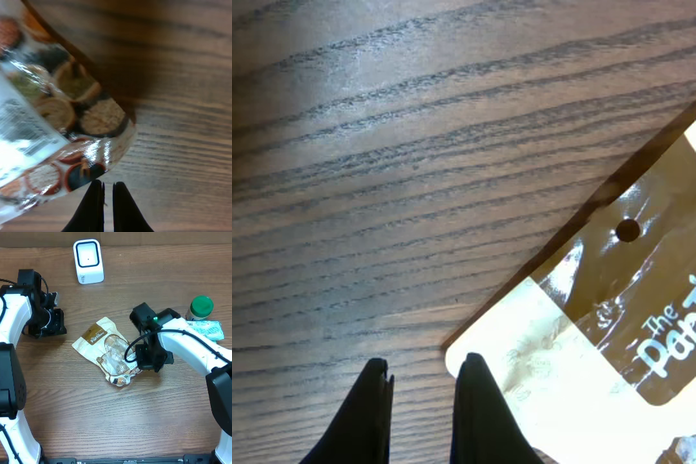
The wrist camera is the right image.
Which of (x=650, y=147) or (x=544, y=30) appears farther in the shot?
(x=650, y=147)

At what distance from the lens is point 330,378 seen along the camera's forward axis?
13.8 cm

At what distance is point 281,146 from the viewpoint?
10.7 centimetres

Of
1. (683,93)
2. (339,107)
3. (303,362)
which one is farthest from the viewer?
(683,93)

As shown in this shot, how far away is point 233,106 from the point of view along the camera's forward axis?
0.325 ft

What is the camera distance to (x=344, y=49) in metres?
0.106

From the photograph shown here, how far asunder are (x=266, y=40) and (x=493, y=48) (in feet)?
0.204

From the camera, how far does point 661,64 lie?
0.147m

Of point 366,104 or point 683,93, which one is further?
point 683,93

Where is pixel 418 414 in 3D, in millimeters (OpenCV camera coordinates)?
(-18, 70, 158)

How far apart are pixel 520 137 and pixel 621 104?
0.037 meters

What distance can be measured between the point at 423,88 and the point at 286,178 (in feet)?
0.151

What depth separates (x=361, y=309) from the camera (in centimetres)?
13.3

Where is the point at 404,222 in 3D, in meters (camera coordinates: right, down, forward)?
(-0.019, -0.003, 0.129)

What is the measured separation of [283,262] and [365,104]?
51 millimetres

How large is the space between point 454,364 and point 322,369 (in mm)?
47

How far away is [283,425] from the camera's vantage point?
137mm

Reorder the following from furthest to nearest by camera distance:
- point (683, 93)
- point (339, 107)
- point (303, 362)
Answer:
point (683, 93) → point (303, 362) → point (339, 107)

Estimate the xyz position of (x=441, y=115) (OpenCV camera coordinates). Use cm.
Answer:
(-0.7, -3.4, 12.3)

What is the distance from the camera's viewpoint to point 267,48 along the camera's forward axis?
98 millimetres

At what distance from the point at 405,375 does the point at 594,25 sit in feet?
0.425

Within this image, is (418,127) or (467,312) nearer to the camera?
(418,127)

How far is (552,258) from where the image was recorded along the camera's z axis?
0.152m
